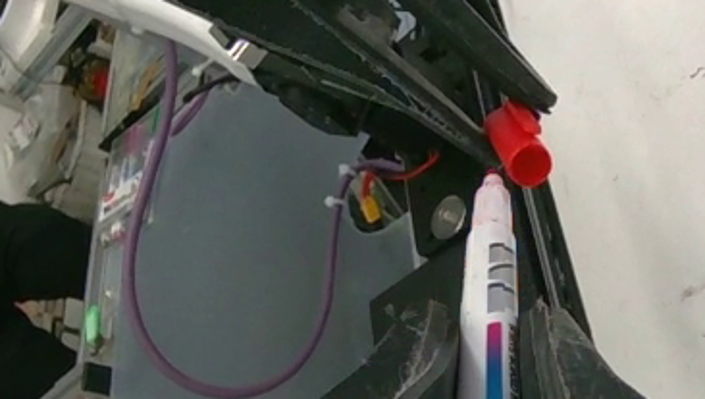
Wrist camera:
Seen from the camera, of the point at <580, 278> and the point at <207, 249> the further one is the point at <207, 249>.
Looking at the point at <424, 4> and the point at <528, 357>, what sits nearer the lens is the point at <528, 357>.
The camera is separated from the point at <680, 195> by 409 millimeters.
Along the optical axis, the point at <524, 359> is offset behind the point at <563, 376> by 25 millimeters.
distance from the point at <207, 249> to the point at <524, 359> is roughly 693 millimeters
